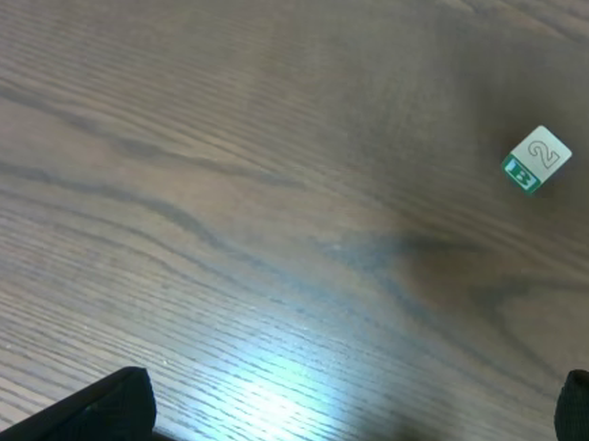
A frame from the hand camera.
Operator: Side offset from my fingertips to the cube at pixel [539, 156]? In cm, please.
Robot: Roughly 12.8 cm to the right for the cube at pixel [539, 156].
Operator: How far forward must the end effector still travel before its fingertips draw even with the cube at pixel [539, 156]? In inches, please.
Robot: 8.6 in ahead.
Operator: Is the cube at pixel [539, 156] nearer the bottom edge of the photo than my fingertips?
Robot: No.
